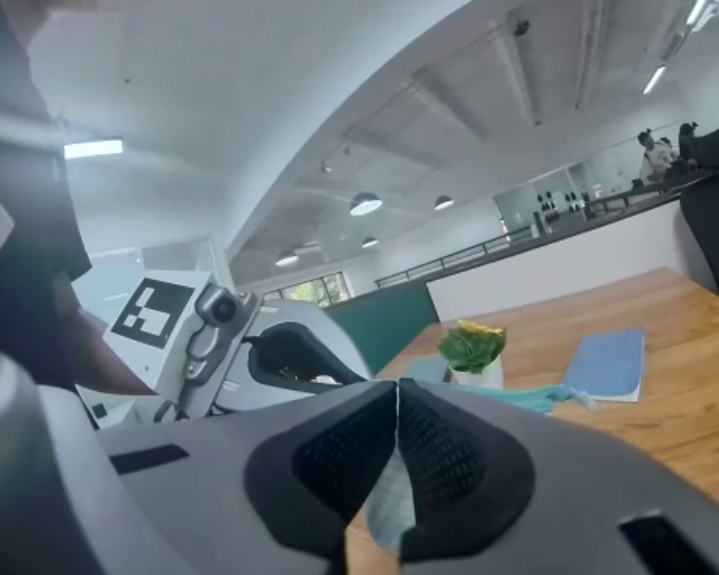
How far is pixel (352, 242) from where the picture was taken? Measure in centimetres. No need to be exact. about 543 cm
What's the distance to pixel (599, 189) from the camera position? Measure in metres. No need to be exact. about 3.12 m
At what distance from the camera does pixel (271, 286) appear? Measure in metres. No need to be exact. about 5.18 m
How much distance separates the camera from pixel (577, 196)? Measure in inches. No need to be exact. about 137 in
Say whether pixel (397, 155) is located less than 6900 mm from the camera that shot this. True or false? true
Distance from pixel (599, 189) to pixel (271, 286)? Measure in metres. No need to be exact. about 7.43 m
